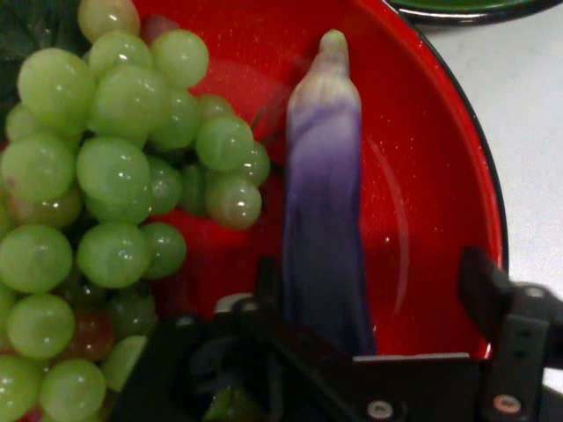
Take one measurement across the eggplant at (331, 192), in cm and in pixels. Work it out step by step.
Physical span ≈ 2.6 cm
Endpoints: (286, 196), (359, 191)
Apparent span = √((359 − 286)² + (196 − 191)²) = 73 px
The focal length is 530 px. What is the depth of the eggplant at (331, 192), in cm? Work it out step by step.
Distance from the camera = focal length × physical span / apparent span = 530 × 2.6 / 73 = 18.9 cm
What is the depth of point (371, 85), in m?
0.219
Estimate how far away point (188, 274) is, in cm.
22.5
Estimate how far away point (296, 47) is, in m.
0.220
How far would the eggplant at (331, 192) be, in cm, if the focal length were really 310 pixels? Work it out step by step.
Distance from the camera = focal length × physical span / apparent span = 310 × 2.6 / 73 = 11.0 cm
